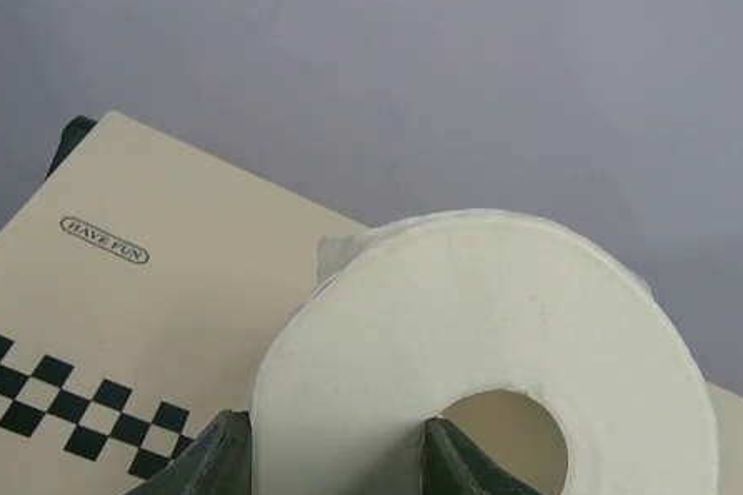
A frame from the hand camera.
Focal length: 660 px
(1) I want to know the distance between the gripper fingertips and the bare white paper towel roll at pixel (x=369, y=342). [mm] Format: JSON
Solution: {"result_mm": 23}
